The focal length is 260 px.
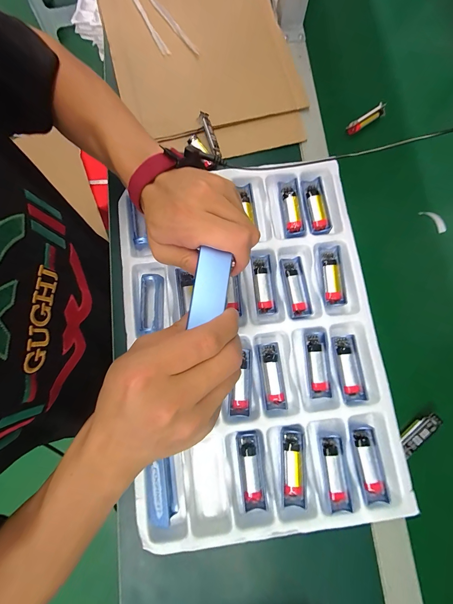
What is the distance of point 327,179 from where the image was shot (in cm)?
37.8

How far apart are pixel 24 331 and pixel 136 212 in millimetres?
207

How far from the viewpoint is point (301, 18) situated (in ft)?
1.409

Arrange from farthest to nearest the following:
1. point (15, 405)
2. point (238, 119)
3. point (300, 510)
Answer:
1. point (238, 119)
2. point (300, 510)
3. point (15, 405)

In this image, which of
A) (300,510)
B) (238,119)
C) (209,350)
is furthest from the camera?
(238,119)

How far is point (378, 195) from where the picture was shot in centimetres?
78.8

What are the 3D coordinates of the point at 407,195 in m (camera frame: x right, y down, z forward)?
(0.509, -0.298, 0.740)

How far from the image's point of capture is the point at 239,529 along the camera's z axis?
11.50 inches

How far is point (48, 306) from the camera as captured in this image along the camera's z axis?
0.825 ft

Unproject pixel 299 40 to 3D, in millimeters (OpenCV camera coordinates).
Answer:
(124, -445, 449)

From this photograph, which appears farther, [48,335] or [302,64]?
[302,64]

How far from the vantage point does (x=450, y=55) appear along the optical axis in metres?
0.568

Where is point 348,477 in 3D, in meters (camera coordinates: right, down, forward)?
(0.140, 0.202, 0.303)

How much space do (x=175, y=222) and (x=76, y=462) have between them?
177 mm

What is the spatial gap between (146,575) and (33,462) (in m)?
0.243

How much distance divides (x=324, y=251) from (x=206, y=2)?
1.628ft

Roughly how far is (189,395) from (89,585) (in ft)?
4.810

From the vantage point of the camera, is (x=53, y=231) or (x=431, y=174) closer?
(x=53, y=231)

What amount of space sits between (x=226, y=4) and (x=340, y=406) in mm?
664

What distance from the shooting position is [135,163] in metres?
0.230

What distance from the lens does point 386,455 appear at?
1.019 feet

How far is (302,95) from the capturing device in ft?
1.366

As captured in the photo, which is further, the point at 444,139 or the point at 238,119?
the point at 444,139
